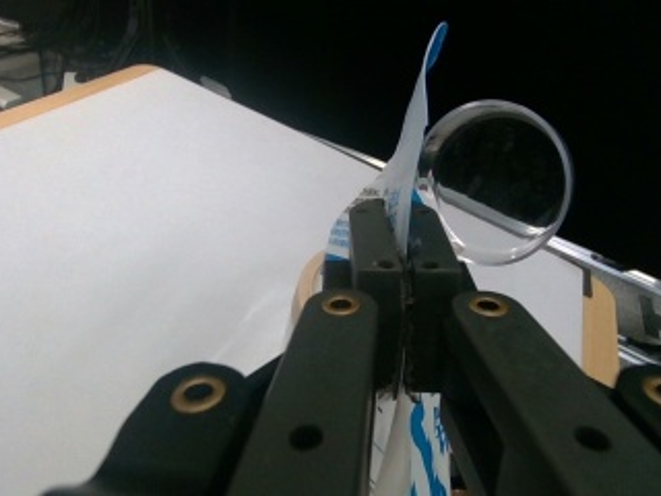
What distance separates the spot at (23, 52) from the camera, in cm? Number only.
175.0
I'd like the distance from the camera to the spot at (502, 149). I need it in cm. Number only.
21.7
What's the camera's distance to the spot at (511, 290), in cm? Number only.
38.5
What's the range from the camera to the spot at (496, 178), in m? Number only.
0.224
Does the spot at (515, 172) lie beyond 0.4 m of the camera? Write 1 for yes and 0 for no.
0
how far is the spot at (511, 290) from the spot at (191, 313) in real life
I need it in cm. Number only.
26.4
